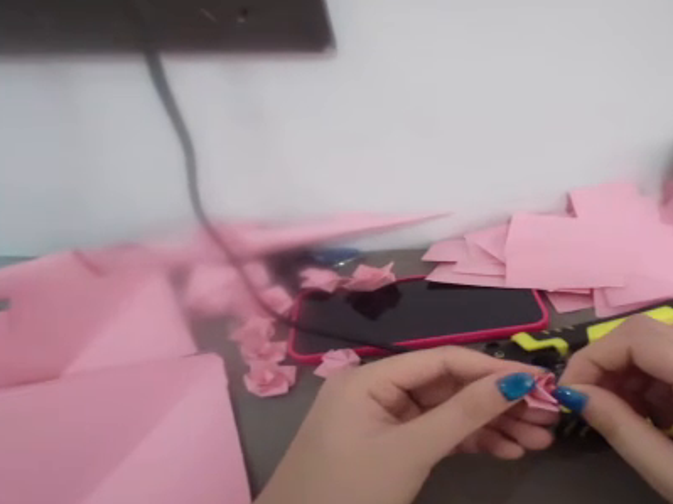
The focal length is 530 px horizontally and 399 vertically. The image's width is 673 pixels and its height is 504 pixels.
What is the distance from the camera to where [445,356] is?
213 mm

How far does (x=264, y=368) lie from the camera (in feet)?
0.967

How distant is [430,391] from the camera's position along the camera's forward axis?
0.727 ft

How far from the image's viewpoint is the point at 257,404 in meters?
0.289

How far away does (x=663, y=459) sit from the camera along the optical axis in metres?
0.154

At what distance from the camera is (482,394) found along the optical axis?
189 millimetres

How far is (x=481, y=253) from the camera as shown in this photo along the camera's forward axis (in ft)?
1.124

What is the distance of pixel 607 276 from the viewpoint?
29.4 centimetres

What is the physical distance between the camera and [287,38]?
26.1 centimetres
